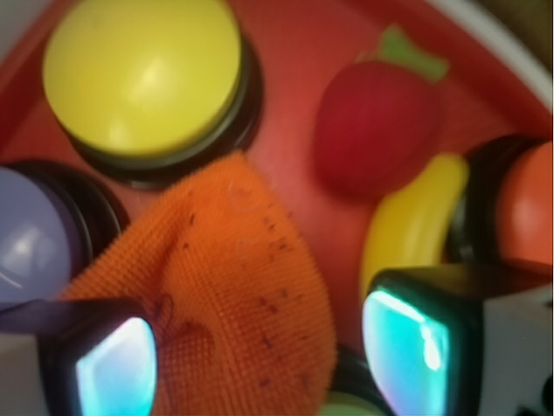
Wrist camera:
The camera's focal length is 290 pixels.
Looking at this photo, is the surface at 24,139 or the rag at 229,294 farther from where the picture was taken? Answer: The surface at 24,139
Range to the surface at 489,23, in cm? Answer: 14.2 cm
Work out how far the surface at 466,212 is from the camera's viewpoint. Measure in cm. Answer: 11.0 cm
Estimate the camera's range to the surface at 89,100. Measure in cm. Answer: 9.1 cm
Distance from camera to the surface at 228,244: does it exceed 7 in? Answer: No
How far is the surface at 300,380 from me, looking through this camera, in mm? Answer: 83 mm
